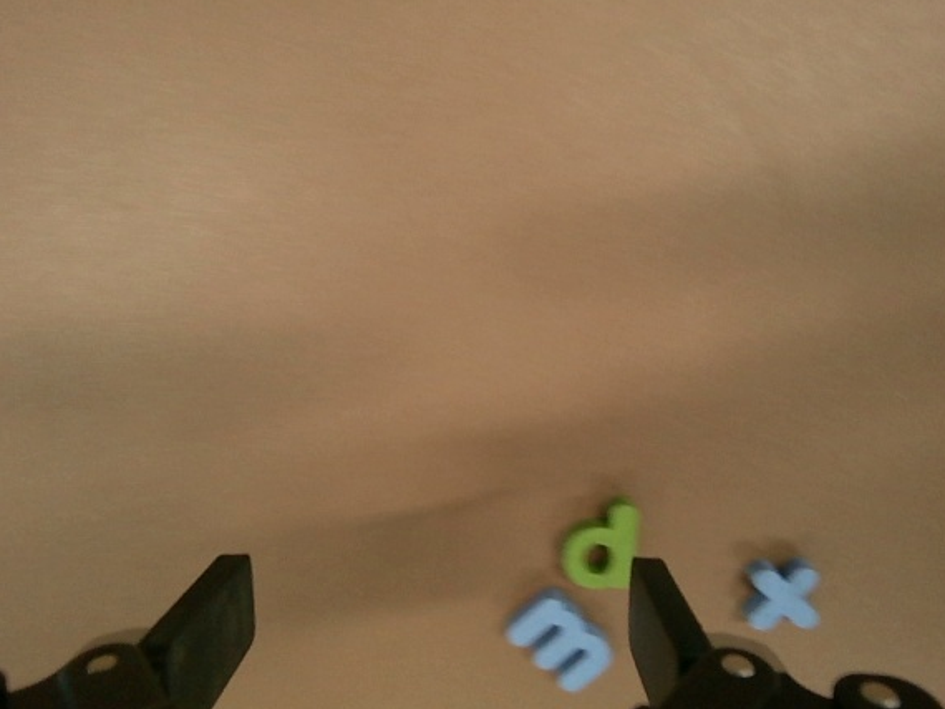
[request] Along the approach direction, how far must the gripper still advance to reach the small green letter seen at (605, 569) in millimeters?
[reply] 62
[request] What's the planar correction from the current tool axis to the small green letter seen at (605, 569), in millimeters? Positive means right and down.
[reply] [+55, +20]
